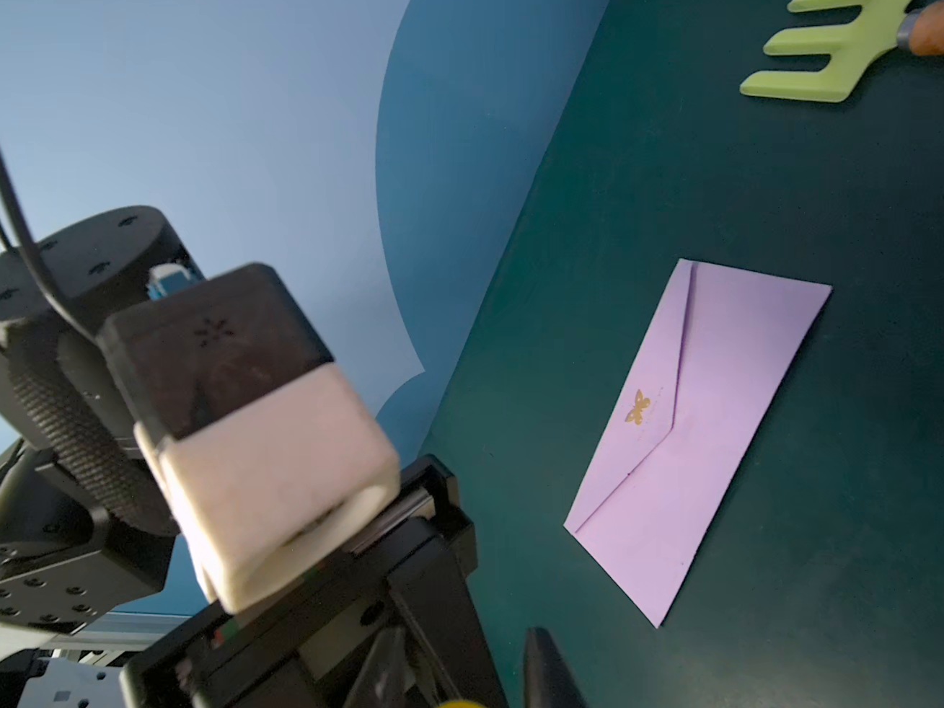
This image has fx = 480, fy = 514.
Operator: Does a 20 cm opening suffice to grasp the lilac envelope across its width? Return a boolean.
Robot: True
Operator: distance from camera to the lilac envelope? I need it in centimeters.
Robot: 32.4
